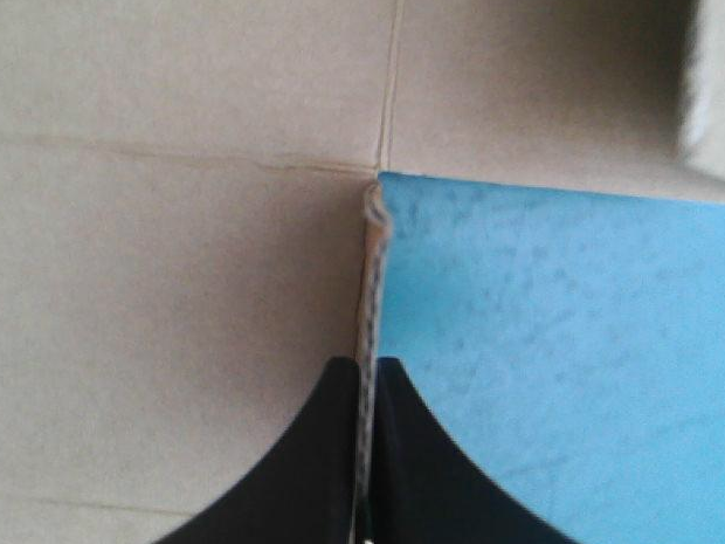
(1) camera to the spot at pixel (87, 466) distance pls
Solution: Around 175 mm.
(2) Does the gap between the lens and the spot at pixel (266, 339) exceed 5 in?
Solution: yes
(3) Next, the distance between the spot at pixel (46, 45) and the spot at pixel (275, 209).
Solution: I'd say 74 mm.
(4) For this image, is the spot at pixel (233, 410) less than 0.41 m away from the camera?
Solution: yes
